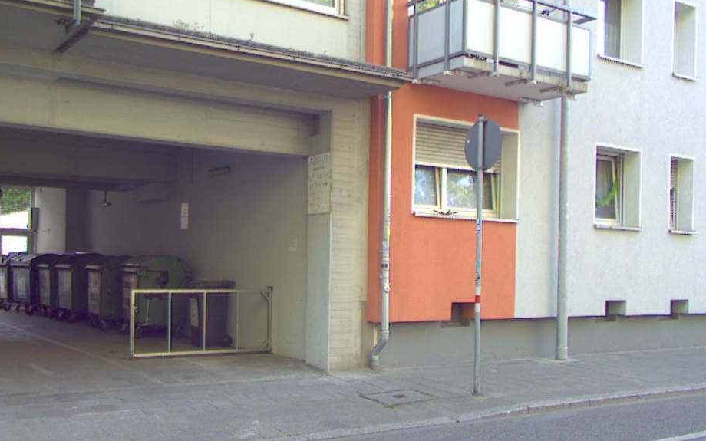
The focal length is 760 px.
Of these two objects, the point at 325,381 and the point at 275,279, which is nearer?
the point at 325,381

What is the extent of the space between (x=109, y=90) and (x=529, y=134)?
6.64 meters

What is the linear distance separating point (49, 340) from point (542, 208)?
26.2ft

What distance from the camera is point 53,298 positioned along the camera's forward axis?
53.6ft

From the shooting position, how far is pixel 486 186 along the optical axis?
12.3m

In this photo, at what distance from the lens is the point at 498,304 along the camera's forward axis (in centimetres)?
1192

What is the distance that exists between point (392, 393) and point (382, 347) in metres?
1.92

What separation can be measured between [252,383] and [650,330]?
891 centimetres

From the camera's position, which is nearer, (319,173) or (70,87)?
(70,87)

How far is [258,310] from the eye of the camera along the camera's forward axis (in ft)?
38.4

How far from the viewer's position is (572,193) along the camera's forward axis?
514 inches

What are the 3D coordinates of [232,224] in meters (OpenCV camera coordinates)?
(-2.02, 0.06, 12.47)

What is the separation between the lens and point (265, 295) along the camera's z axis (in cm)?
1144

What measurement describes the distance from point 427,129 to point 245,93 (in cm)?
321

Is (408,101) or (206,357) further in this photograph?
(408,101)

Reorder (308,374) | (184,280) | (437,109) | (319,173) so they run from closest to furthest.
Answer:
(308,374) → (319,173) → (437,109) → (184,280)

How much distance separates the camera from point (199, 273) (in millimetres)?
12126

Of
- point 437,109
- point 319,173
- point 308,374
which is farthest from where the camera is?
point 437,109

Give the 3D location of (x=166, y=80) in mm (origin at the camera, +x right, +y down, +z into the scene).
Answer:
(-2197, -1591, 8769)

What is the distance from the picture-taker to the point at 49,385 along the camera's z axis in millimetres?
7766

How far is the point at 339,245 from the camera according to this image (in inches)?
403

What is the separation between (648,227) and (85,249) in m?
10.9

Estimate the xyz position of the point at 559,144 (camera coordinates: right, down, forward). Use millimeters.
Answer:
(3196, -1133, 12565)
